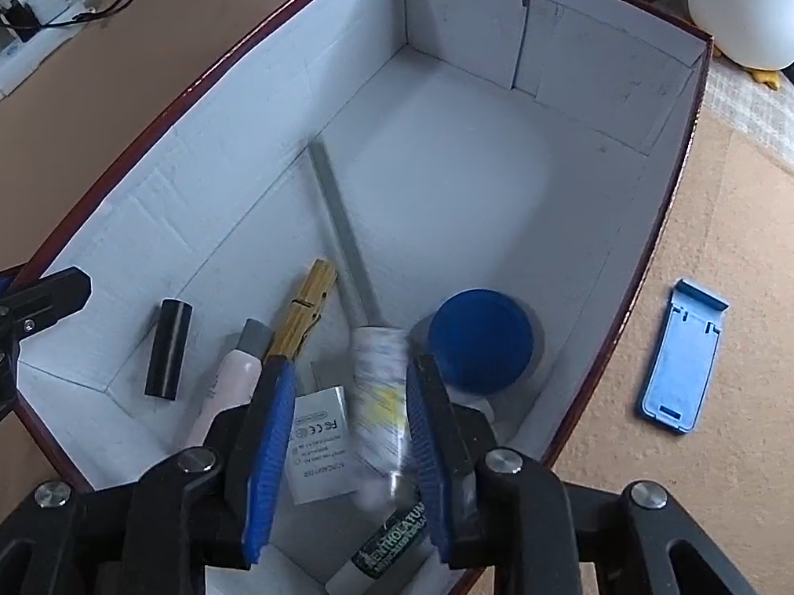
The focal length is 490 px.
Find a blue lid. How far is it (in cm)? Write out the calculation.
Pixel: (485, 339)
Edge pixels: (467, 393), (495, 290)
Size in pixels = sqrt((495 - 467)^2 + (393 - 290)^2) = 107 px
True size ≈ 4.9 cm
Distance = focal length * true size / size in pixels = 490 * 4.9 / 107 = 22.4 cm
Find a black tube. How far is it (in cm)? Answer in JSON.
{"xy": [169, 347], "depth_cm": 22.9}
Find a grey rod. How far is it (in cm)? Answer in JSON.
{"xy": [344, 234], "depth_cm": 26.1}
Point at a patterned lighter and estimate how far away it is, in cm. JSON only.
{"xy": [379, 398], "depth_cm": 19.5}
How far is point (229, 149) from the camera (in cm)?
23.2
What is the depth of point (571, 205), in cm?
25.2
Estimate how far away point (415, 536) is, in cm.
17.7
